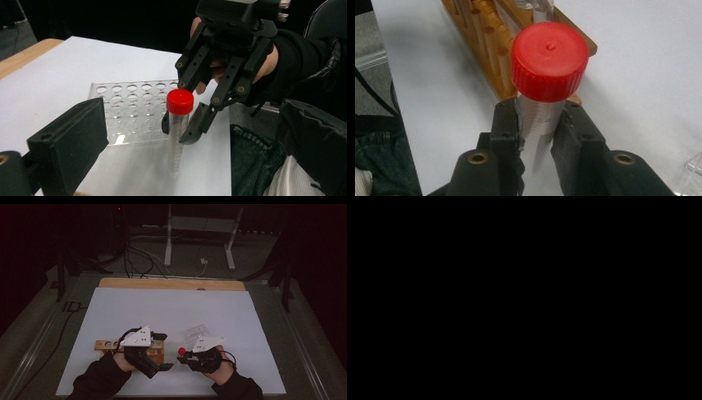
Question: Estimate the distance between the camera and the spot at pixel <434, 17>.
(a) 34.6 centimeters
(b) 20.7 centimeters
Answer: (a)

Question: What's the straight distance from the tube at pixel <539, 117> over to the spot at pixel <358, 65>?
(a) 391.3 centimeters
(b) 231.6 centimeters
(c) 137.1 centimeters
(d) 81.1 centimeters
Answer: (c)

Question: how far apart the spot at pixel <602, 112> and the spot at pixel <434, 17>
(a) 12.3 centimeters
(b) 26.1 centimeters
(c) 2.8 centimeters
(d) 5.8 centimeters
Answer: (b)

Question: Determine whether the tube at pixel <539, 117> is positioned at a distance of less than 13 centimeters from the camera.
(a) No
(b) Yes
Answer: (b)

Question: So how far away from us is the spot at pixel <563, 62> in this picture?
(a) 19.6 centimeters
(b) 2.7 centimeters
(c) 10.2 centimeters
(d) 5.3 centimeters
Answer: (d)

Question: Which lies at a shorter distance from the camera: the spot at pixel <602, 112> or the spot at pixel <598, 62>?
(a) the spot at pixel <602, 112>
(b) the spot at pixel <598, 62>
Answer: (a)

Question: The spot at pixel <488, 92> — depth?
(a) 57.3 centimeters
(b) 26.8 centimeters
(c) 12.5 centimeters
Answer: (b)

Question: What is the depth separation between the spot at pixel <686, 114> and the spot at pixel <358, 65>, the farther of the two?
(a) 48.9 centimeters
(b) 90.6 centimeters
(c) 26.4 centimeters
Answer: (b)

